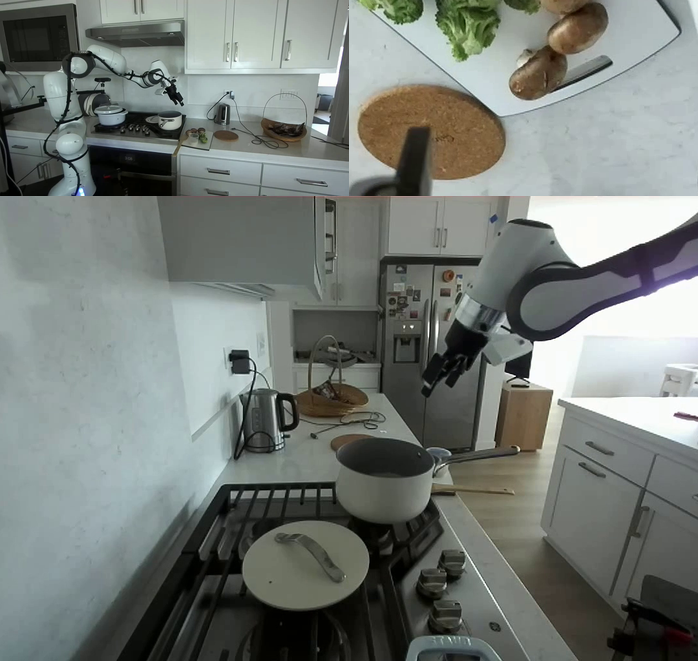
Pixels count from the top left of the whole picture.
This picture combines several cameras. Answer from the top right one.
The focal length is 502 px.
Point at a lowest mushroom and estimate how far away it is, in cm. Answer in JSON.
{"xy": [537, 76], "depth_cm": 45.2}
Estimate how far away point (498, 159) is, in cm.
62.3
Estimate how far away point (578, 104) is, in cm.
55.3
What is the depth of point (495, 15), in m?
0.438
